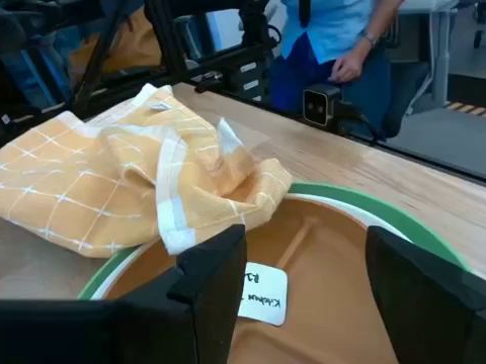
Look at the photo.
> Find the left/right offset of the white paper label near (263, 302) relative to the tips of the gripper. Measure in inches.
0.5 in left
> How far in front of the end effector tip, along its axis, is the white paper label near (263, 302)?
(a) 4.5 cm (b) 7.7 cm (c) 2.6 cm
b
